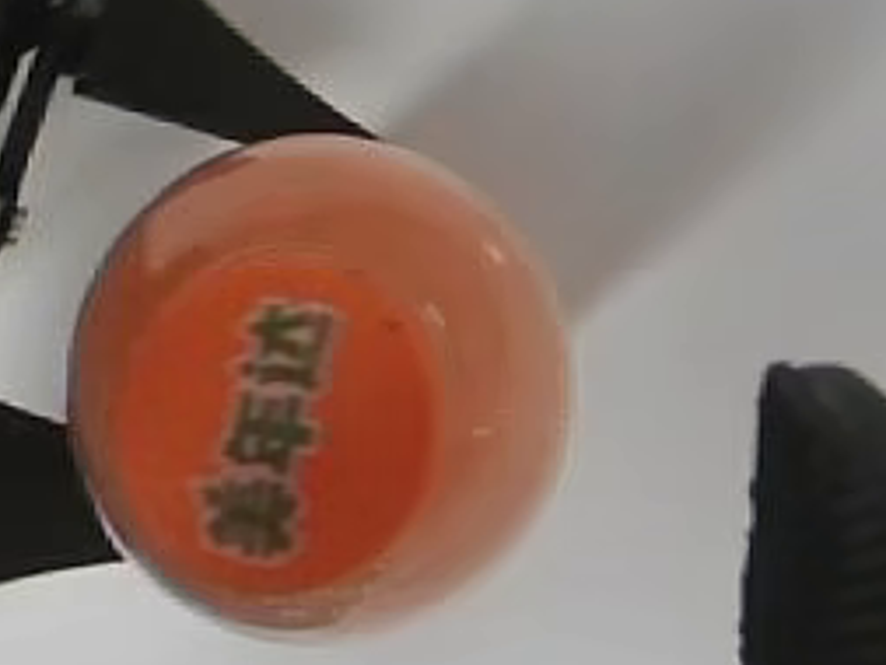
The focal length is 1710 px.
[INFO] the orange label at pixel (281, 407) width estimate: 2.9 centimeters
